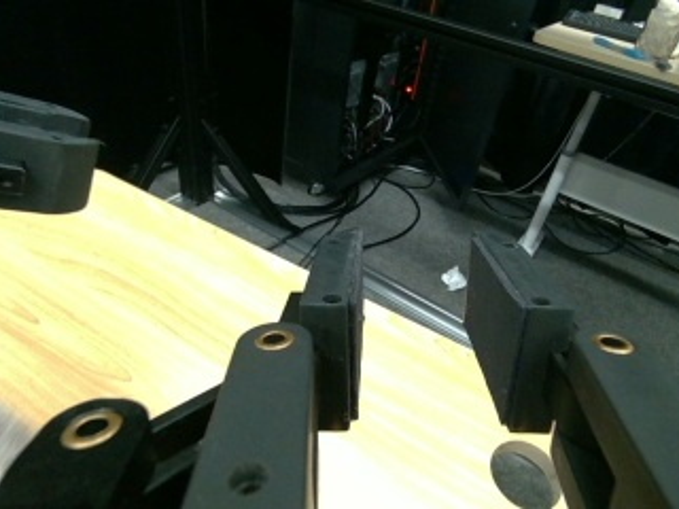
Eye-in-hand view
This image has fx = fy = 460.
### Less than 20 inches between the lens and the small grey disc at x=523, y=471?
Options: No | Yes
Yes

### what is distance of the surface at x=537, y=81 to the camera
Options: 119.0 inches | 66.0 inches
66.0 inches

### Guess how far the surface at x=230, y=164 is from the lens.
Options: 31.8 inches | 56.9 inches | 101.7 inches
56.9 inches

### depth from camera for the surface at x=264, y=223
Options: 29.3 inches | 61.0 inches
61.0 inches

